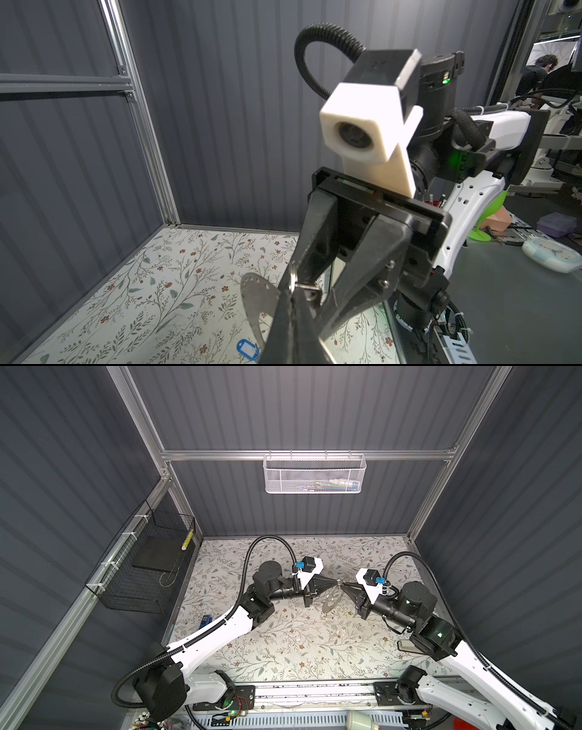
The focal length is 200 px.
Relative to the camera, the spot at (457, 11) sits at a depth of 47.7 centimetres.
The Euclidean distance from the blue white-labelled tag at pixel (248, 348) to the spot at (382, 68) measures 48.0 centimetres.
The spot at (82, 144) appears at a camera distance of 50.6 centimetres.
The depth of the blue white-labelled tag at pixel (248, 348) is 39.6 centimetres.
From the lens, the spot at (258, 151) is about 66.1 centimetres away.
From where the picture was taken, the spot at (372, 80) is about 9.0 centimetres away.
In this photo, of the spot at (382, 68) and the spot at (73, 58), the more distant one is the spot at (73, 58).
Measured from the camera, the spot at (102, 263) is 56.6 centimetres away.
